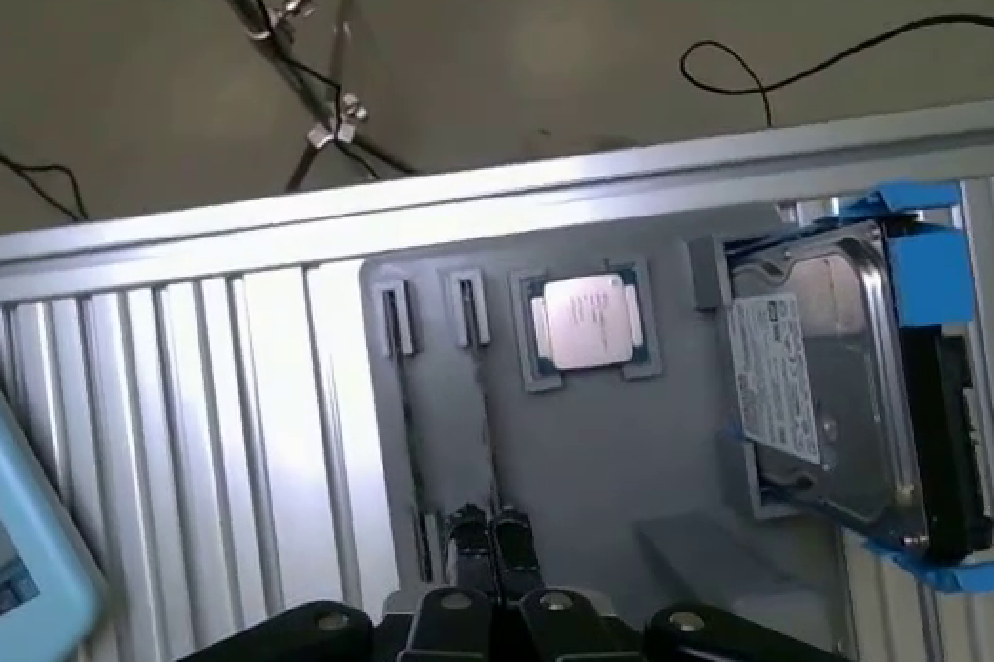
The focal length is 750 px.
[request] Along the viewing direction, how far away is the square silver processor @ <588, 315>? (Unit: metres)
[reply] Approximately 0.349 m.
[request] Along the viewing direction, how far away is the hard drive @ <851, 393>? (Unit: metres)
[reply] Approximately 0.233 m.
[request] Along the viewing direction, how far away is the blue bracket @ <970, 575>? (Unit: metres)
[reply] Approximately 0.200 m.
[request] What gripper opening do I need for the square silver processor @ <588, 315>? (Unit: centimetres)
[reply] Approximately 4.9 cm.
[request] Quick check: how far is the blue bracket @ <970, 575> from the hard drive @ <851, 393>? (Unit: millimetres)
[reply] Approximately 58 mm.
